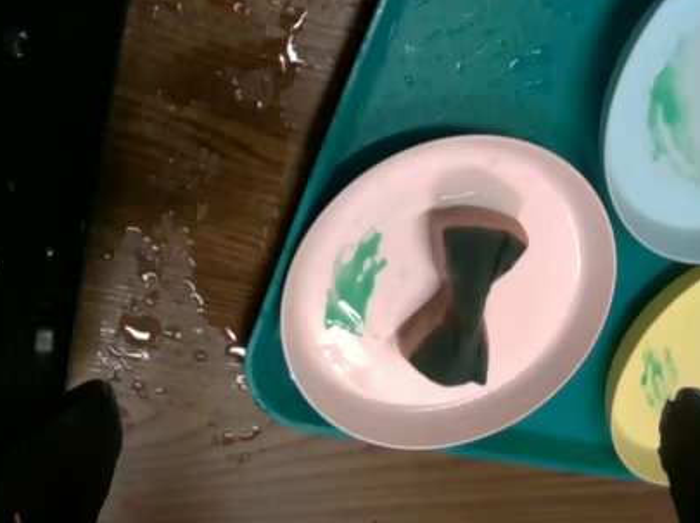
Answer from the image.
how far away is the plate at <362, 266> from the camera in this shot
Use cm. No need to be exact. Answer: about 29 cm
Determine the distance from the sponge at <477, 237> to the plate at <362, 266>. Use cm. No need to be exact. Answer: about 6 cm
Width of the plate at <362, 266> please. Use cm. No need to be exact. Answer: about 18 cm
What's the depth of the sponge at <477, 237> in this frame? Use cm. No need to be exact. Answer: about 27 cm
